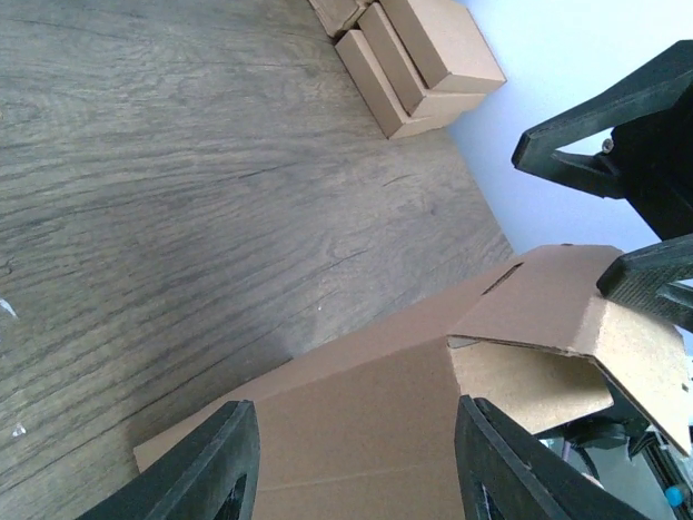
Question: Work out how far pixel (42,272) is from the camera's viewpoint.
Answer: 247mm

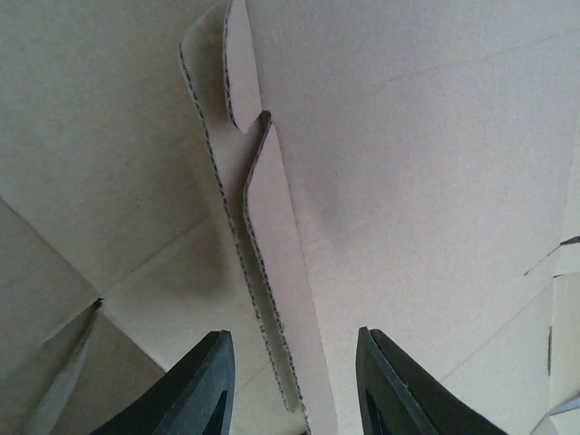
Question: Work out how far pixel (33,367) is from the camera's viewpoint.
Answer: 73mm

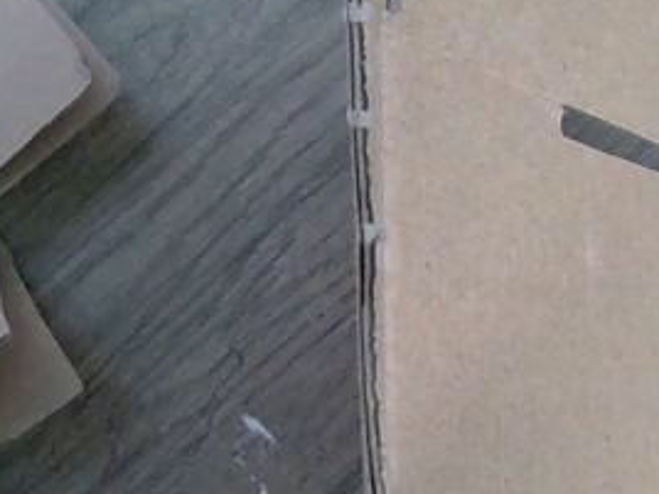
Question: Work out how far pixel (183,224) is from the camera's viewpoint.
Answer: 294mm

